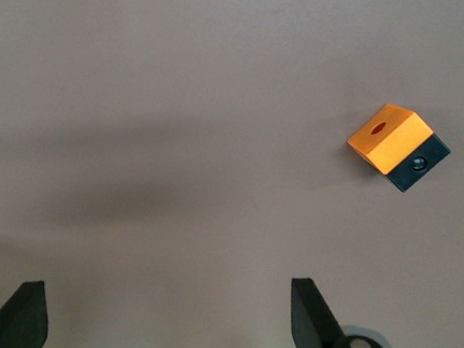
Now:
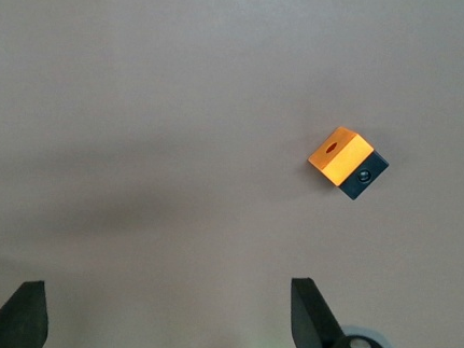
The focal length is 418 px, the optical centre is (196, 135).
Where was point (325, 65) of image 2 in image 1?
[376, 28]
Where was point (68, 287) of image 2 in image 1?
[62, 274]
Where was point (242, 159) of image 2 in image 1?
[269, 138]
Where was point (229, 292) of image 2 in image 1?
[245, 290]
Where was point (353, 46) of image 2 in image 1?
[412, 7]
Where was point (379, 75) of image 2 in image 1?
[441, 44]
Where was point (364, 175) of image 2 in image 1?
[418, 162]
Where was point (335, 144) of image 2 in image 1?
[383, 125]
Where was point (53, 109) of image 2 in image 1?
[49, 69]
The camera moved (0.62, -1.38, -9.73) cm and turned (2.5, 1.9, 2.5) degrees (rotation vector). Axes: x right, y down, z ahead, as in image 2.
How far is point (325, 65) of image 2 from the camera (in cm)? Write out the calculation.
In image 1: (376, 28)
Lens distortion: small
With the camera's turn undone = (376, 28) rotated by (-2.5, -1.9, -2.5) degrees = (354, 41)
Disparity in x = 354 − 325 = 29 px
Pixels from centre = 354 − 196 = 158 px
Depth = (focal length × move right − pixels from centre × move ahead) ÷ disparity = (418 × 0.62 − 158 × (-9.73)) ÷ 29 = (259.16 − (-1537.34)) ÷ 29 = 1796.5 ÷ 29 = 61.9 cm
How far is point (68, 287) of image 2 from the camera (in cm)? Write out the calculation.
In image 1: (62, 274)
Lens distortion: small
With the camera's turn undone = (62, 274) rotated by (-2.5, -1.9, -2.5) degrees = (51, 302)
Disparity in x = 51 − 68 = -17 px
Pixels from centre = 51 − 196 = -145 px
Depth = (focal length × move right − pixels from centre × move ahead) ÷ disparity = (418 × 0.62 − (-145) × (-9.73)) ÷ (-17) = (259.16 − 1410.85) ÷ (-17) = -1151.69 ÷ (-17) = 67.7 cm
